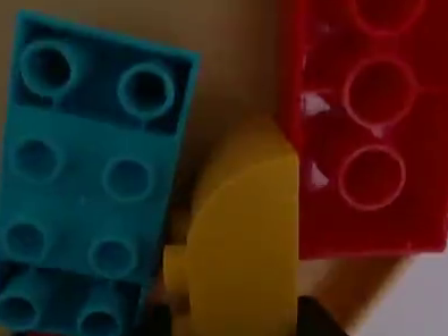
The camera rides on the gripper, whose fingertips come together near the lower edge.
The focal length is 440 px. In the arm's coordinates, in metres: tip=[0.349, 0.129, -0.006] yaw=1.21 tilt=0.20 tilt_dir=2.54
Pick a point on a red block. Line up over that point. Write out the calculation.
Red block: at (383, 80)
Spot straight below the gripper: (236, 324)
Error right in the image ≈ 0.027 m
Error up in the image ≈ 0.051 m
Image right, in the arm's axes = (cos(yaw), sin(yaw)) = (cos(1.21), sin(1.21)) = (0.353, 0.936)
Image up, in the arm's axes = (-sin(yaw), cos(yaw)) = (-0.936, 0.353)
Move = error right × image right + error up × image up = 0.027 × (0.353, 0.936) + 0.051 × (-0.936, 0.353) = (-0.038, 0.043) m
Goal = tip + move = (0.349, 0.129) + (-0.038, 0.043) = (0.311, 0.172) m
Length of the move = √((-0.038)² + 0.043²) = 0.057 m
Lined up to begin with (within 0.02 m)? 0.057 ≥ 0.02, so no
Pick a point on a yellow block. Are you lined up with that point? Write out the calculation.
Yellow block: at (247, 271)
Spot straight below the gripper: (236, 324)
Error right in the image ≈ 0.001 m
Error up in the image ≈ 0.019 m
Image right, in the arm's axes = (cos(yaw), sin(yaw)) = (cos(1.21), sin(1.21)) = (0.353, 0.936)
Image up, in the arm's axes = (-sin(yaw), cos(yaw)) = (-0.936, 0.353)
Move = error right × image right + error up × image up = 0.001 × (0.353, 0.936) + 0.019 × (-0.936, 0.353) = (-0.017, 0.008) m
Goal = tip + move = (0.349, 0.129) + (-0.017, 0.008) = (0.332, 0.137) m
Length of the move = √((-0.017)² + 0.008²) = 0.019 m
Lined up (within 0.02 m)? 0.019 < 0.02, so yes
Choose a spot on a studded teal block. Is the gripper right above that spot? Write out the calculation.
Studded teal block: at (89, 170)
Spot straight below the gripper: (236, 324)
Error right in the image ≈ -0.027 m
Error up in the image ≈ 0.035 m
Image right, in the arm's axes = (cos(yaw), sin(yaw)) = (cos(1.21), sin(1.21)) = (0.353, 0.936)
Image up, in the arm's axes = (-sin(yaw), cos(yaw)) = (-0.936, 0.353)
Move = error right × image right + error up × image up = -0.027 × (0.353, 0.936) + 0.035 × (-0.936, 0.353) = (-0.042, -0.013) m
Goal = tip + move = (0.349, 0.129) + (-0.042, -0.013) = (0.307, 0.116) m
Length of the move = √((-0.042)² + (-0.013)²) = 0.044 m
Lined up (within 0.02 m)? 0.044 ≥ 0.02, so no
